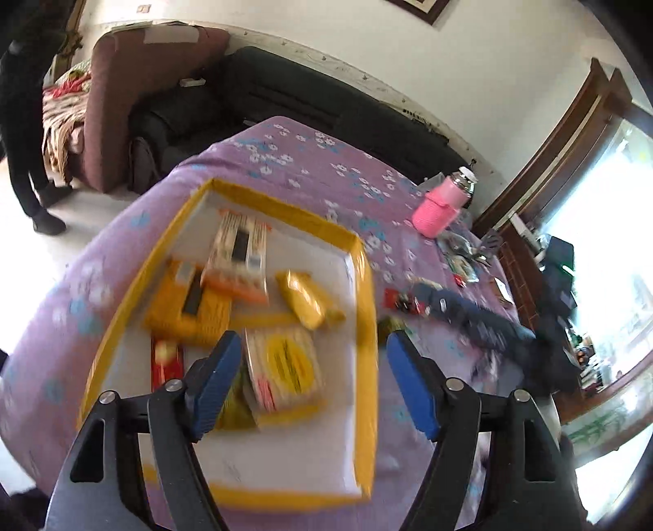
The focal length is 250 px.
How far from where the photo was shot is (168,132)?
886 mm

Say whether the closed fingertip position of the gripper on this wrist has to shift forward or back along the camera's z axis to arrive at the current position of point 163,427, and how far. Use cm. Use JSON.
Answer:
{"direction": "back", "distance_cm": 7.8}

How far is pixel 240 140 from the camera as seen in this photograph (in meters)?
0.437

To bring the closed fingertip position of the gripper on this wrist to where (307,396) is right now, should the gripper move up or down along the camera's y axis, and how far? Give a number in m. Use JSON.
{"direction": "down", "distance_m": 0.077}

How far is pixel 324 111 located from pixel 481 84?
3.688 ft

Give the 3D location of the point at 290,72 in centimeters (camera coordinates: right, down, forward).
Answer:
(-14.2, -114.1, 114.3)

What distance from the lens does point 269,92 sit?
1.195 metres

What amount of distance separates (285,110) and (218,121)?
38.8 cm

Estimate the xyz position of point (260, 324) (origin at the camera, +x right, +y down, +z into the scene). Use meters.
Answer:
(-0.050, 0.052, 0.227)

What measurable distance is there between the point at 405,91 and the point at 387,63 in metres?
0.224

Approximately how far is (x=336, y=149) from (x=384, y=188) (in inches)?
6.55

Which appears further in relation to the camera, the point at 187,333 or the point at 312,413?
the point at 312,413

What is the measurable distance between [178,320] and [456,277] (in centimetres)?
51.8

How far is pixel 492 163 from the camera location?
1454 mm

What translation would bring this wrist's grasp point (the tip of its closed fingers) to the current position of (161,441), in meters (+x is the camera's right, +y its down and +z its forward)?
(-0.042, 0.013, -0.083)

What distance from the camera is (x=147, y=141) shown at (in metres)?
0.904

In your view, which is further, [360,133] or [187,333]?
[360,133]

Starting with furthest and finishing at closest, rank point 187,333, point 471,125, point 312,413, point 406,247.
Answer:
point 471,125 → point 406,247 → point 312,413 → point 187,333

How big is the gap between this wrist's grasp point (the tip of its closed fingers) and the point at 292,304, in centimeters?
12.2

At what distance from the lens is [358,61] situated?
3.885 feet

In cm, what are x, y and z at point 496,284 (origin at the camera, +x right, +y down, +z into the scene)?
(49.0, 4.5, 54.9)

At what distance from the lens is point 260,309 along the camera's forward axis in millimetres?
243

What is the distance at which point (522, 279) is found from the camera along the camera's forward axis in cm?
100.6

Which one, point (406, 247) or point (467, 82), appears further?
point (467, 82)

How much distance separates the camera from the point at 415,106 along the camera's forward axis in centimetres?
133.2

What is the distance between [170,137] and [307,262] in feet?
3.485

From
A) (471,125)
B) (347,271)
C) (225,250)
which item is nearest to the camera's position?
(225,250)
